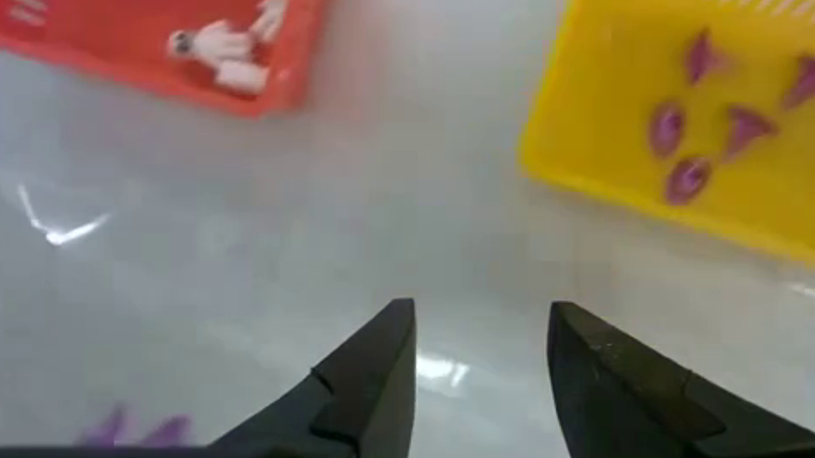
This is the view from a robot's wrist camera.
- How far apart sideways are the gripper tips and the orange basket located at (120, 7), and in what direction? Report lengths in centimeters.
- left: 16.1cm
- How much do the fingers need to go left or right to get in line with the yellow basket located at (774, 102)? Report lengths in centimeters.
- right: 12.7cm
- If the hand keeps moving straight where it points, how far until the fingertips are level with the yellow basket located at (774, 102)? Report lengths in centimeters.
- about 14.4cm
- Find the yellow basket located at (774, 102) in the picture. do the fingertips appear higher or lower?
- lower
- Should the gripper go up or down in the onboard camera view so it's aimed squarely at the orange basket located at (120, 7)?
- up
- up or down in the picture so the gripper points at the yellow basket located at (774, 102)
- up
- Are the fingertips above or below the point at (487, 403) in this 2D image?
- above
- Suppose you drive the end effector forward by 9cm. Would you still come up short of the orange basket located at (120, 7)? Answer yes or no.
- yes
